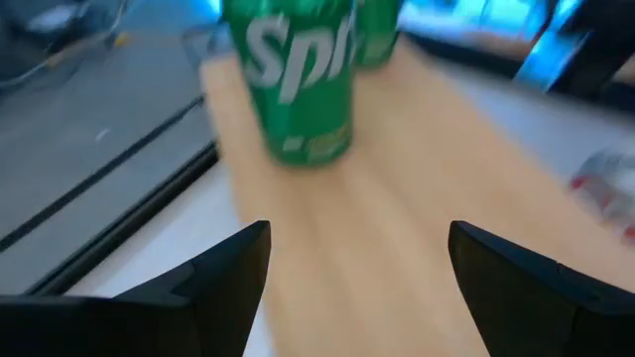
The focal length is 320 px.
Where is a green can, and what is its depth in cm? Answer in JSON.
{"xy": [292, 34], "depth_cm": 14.1}
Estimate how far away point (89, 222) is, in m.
1.373
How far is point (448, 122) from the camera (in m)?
0.248
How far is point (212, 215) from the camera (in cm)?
38.2
